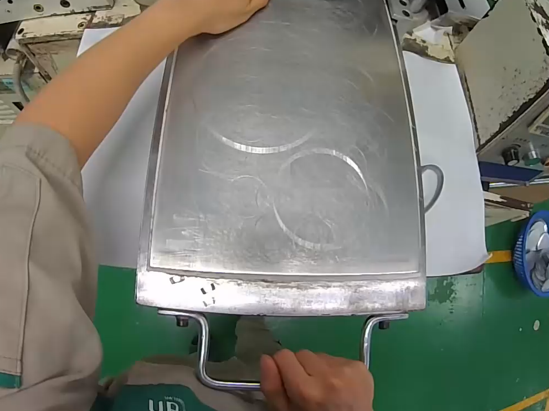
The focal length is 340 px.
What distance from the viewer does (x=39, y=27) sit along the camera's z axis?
1.178ft

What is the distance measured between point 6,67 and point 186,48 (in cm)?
42.5

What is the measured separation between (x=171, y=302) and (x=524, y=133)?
0.443m

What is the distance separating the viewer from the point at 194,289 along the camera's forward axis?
26.9 cm

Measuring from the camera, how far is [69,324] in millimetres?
150

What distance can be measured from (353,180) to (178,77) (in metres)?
0.191

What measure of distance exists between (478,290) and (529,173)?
3.764ft

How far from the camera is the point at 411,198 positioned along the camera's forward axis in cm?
30.6

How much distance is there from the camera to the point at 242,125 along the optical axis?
299 millimetres

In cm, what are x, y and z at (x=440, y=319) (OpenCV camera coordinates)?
(73.9, 52.0, 133.5)

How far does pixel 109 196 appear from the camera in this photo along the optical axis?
0.321 metres

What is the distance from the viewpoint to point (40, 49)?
0.389m

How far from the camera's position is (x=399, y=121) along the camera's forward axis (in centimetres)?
32.1

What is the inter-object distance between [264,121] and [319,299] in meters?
0.164

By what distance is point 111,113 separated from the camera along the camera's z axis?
0.711 ft

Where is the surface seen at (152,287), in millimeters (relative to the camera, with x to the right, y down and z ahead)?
(-100, 70, 265)

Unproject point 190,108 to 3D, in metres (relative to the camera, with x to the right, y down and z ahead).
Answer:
(-0.076, -0.088, 0.296)

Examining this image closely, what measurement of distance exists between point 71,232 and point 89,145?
6.7cm
